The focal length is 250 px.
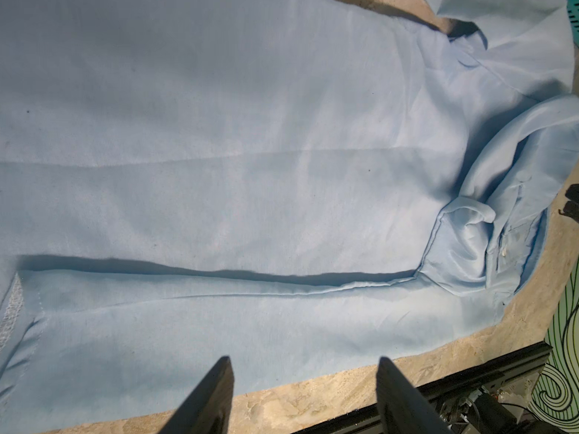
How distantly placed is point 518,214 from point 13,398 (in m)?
0.533

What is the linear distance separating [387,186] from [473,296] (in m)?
0.275

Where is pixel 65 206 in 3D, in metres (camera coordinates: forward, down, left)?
(0.168, -0.006, 0.142)

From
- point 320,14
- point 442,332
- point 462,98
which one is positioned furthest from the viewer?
point 442,332

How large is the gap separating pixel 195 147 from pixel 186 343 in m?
0.156

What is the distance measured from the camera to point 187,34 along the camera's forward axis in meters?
0.169

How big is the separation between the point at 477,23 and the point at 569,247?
54.9 cm

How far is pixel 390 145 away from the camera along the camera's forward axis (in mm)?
240

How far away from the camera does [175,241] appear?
19.5 centimetres

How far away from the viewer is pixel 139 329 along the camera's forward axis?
20.2 cm

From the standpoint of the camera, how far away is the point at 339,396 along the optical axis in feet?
1.055

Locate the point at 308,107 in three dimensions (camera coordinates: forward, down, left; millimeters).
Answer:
(206, -83, -16)

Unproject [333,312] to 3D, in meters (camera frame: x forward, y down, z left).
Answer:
(0.267, 0.097, -0.048)

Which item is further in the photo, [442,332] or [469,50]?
[442,332]

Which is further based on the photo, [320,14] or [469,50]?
[469,50]

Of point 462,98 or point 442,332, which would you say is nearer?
point 462,98

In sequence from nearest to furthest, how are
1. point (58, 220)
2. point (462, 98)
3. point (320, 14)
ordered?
point (58, 220)
point (320, 14)
point (462, 98)

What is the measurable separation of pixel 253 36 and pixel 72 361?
25.7 cm

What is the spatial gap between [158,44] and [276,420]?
0.357 meters

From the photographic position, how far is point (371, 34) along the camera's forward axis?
21.0cm

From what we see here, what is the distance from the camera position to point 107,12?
154 mm

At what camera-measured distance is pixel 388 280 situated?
0.943 feet

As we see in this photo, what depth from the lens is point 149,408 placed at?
0.716 ft
